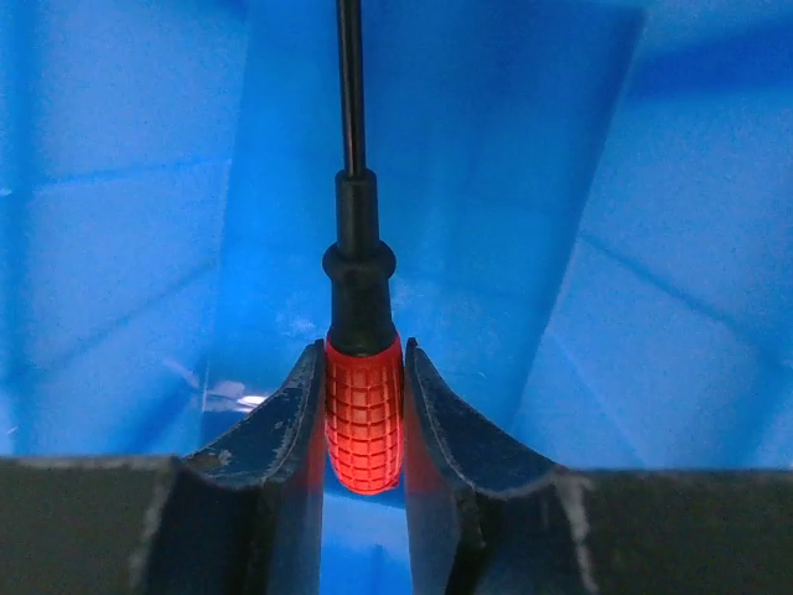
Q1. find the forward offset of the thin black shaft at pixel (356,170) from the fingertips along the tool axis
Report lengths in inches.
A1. 0.5 inches more.

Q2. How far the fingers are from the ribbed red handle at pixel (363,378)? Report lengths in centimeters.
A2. 2.0 centimeters, roughly.

